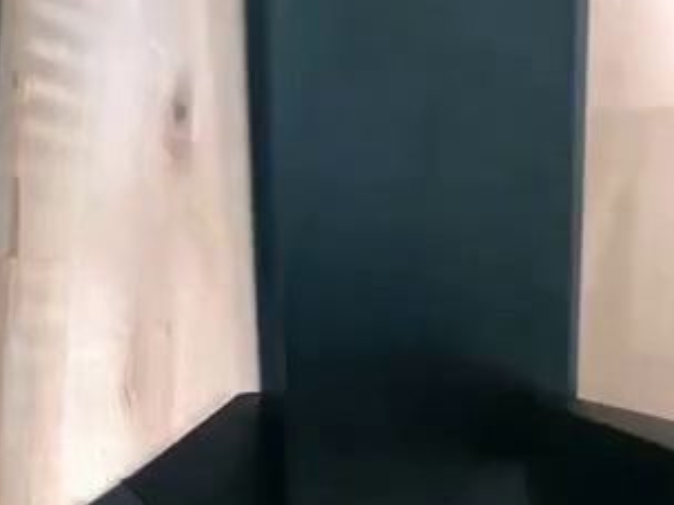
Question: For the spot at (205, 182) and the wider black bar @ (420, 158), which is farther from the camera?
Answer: The spot at (205, 182)

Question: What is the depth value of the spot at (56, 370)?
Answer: 8.9 inches

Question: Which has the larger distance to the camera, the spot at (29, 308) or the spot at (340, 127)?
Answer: The spot at (29, 308)

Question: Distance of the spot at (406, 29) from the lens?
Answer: 3.6 inches

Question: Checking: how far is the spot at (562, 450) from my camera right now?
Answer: 3.5 inches

